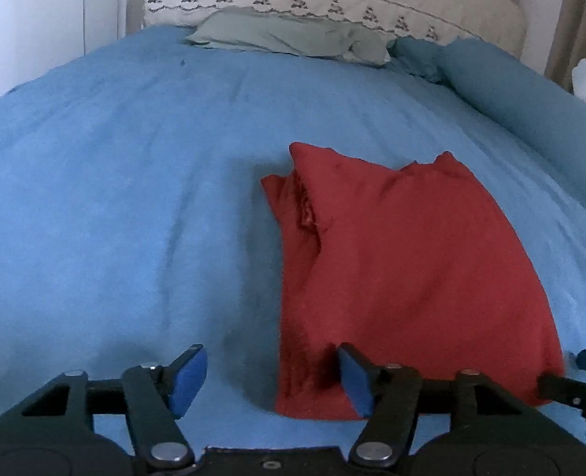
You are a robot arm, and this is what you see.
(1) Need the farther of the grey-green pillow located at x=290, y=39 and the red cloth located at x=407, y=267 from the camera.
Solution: the grey-green pillow
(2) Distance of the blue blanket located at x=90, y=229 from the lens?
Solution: 232 mm
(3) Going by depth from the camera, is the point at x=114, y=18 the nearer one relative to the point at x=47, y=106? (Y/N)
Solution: N
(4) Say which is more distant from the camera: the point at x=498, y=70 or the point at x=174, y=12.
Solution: the point at x=174, y=12
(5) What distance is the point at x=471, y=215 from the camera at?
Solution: 252 mm
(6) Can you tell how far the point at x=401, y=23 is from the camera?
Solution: 1276 mm
